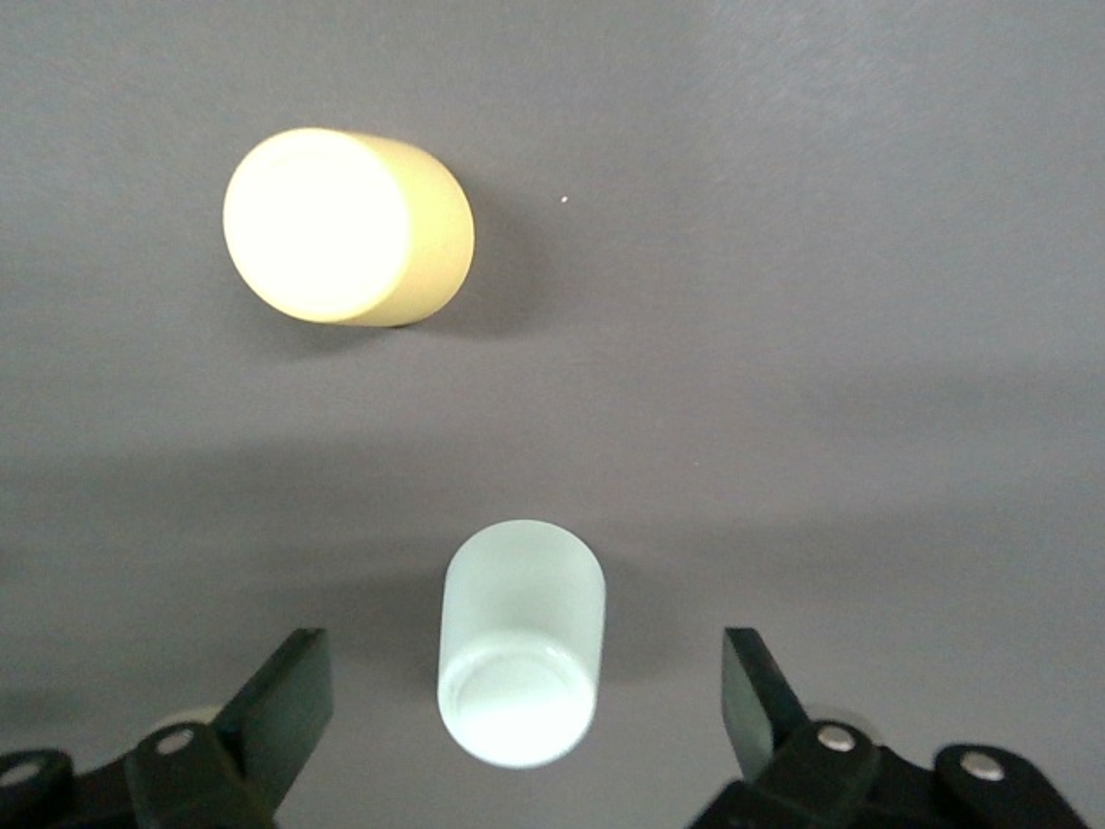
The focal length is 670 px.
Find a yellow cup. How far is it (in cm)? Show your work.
Pixel: (346, 225)
Opposite edges: (334, 324), (362, 133)
Size in the image = sqrt((362 - 334)^2 + (324 - 133)^2) = 193 px
Physical size: about 5.8 cm
Distance = focal length * physical size / size in the image = 670 * 5.8 / 193 = 20.1 cm
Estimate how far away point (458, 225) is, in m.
0.256
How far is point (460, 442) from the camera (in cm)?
30.0
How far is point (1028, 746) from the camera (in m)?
0.349
